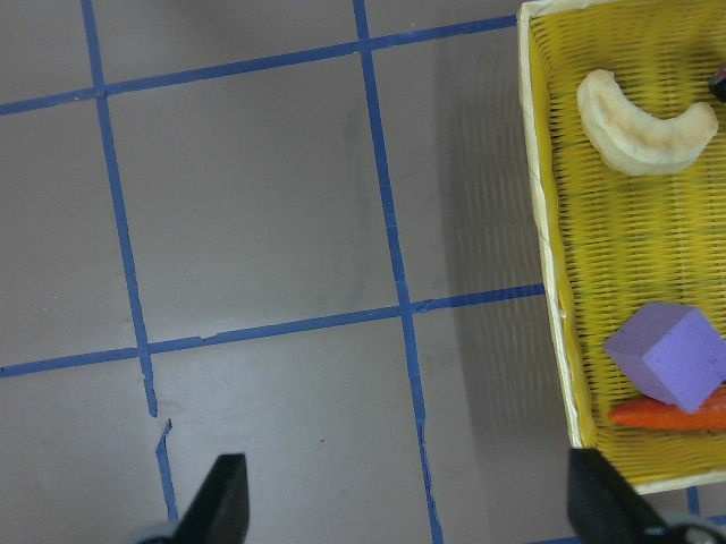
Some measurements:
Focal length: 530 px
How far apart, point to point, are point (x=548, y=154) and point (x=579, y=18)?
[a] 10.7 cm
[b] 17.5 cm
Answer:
a
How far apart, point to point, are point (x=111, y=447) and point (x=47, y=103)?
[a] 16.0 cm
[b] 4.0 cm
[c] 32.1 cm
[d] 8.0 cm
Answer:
c
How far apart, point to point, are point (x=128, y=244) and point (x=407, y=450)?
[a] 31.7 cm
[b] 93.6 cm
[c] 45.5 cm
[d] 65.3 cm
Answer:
a
